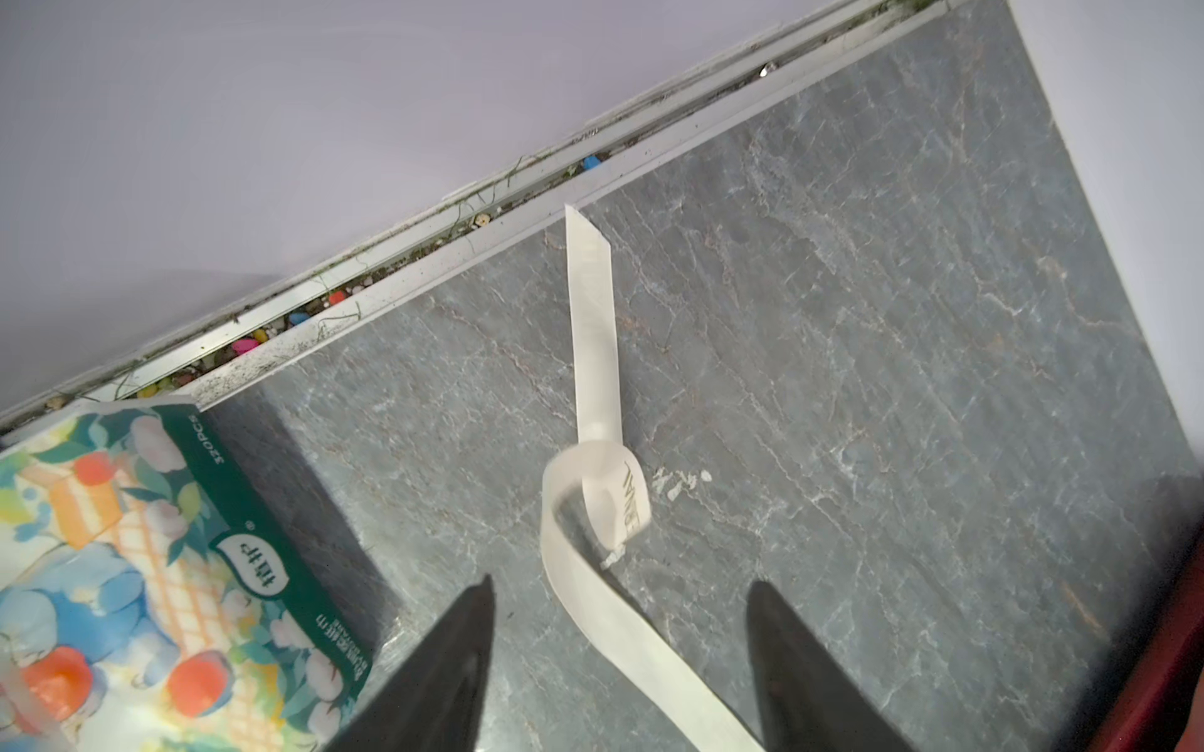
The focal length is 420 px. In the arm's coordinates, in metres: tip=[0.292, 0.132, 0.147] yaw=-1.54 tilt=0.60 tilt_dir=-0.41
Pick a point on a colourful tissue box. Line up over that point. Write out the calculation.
Colourful tissue box: pixel (130, 572)
Where the gripper would land: (533, 490)
Offset right in the image ≈ -0.134 m
Offset up in the image ≈ -0.007 m
Image right, in the arm's axes = (cos(yaw), sin(yaw)) = (cos(-1.54), sin(-1.54)) = (0.031, -1.000)
Image up, in the arm's axes = (-sin(yaw), cos(yaw)) = (1.000, 0.031)
Move = offset right * image right + offset up * image up = -0.134 * (0.031, -1.000) + (-0.007) * (1.000, 0.031) = (-0.011, 0.134) m
New position = tip + move = (0.292, 0.132) + (-0.011, 0.134) = (0.281, 0.266) m
Distance to move = sqrt((-0.011)^2 + 0.134^2) = 0.134 m
Lined up to begin with (within 0.02 m)? 0.134 >= 0.02, so no
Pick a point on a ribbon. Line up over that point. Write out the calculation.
Ribbon: pixel (590, 326)
Where the gripper would land: (533, 490)
Offset right in the image ≈ 0.031 m
Offset up in the image ≈ 0.083 m
Image right, in the arm's axes = (cos(yaw), sin(yaw)) = (cos(-1.54), sin(-1.54)) = (0.031, -1.000)
Image up, in the arm's axes = (-sin(yaw), cos(yaw)) = (1.000, 0.031)
Move = offset right * image right + offset up * image up = 0.031 * (0.031, -1.000) + 0.083 * (1.000, 0.031) = (0.084, -0.028) m
New position = tip + move = (0.292, 0.132) + (0.084, -0.028) = (0.376, 0.104) m
Distance to move = sqrt(0.084^2 + (-0.028)^2) = 0.089 m
Lined up to begin with (within 0.02 m)? 0.089 >= 0.02, so no
